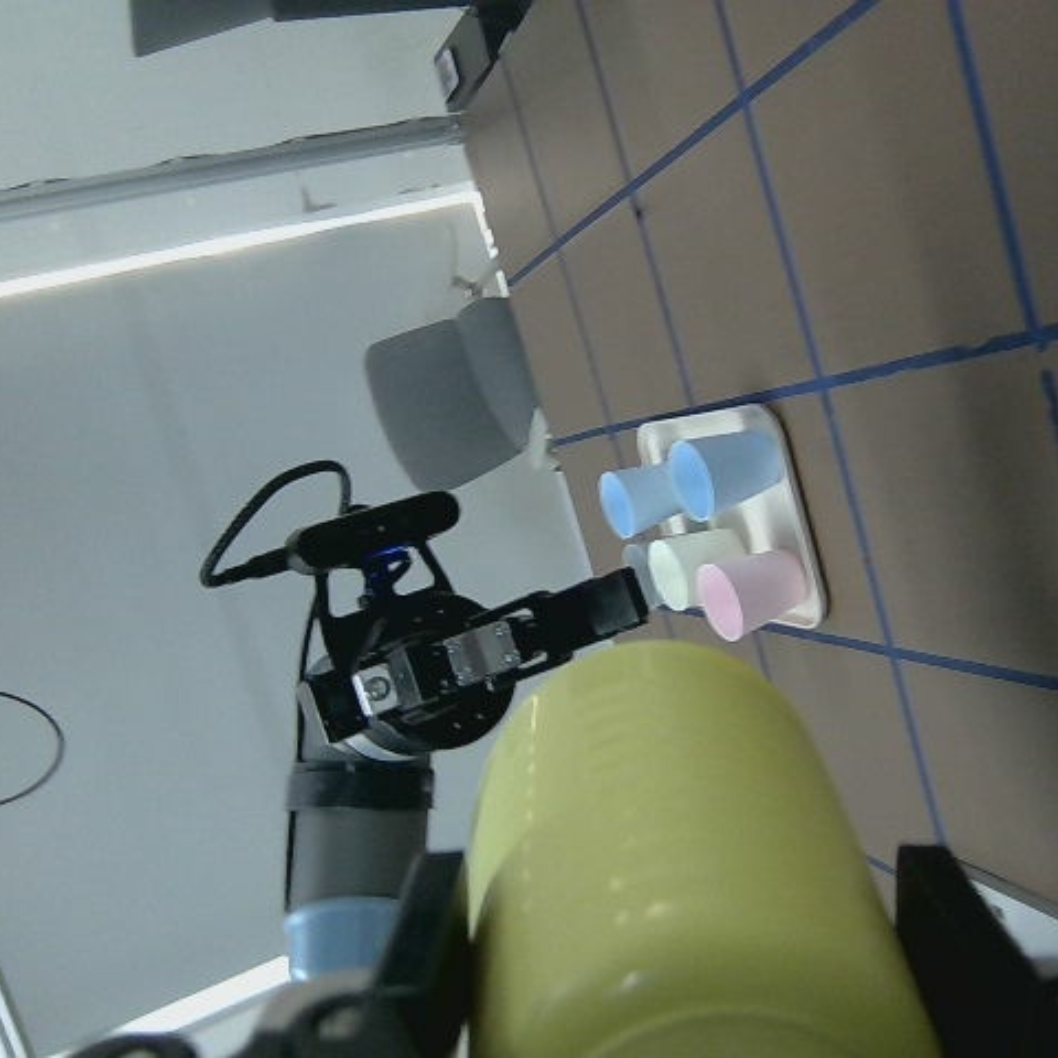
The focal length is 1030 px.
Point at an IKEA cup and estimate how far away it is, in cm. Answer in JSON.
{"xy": [726, 468], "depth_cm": 92.0}
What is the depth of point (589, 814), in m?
0.138
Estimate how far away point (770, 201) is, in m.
0.848
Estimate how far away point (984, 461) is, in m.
0.711
